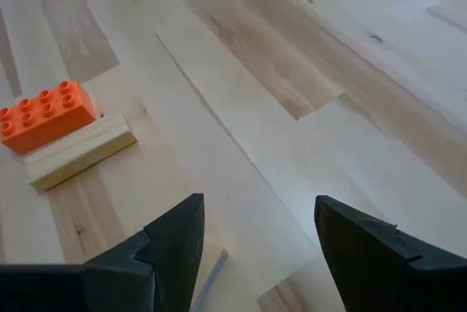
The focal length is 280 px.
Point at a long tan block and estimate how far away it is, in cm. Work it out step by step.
Position in the image: (94, 142)
Opposite edges: (29, 177), (126, 124)
Apparent size = sqrt((126 - 29)^2 + (177 - 124)^2) = 111 px
Actual size ≈ 7.4 cm
Distance from the camera = focal length * actual size / apparent size = 280 * 7.4 / 111 = 18.7 cm
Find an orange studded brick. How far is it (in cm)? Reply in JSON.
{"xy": [46, 116], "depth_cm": 20.7}
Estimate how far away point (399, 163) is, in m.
0.174
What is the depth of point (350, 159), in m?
0.179
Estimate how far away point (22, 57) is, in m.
0.280
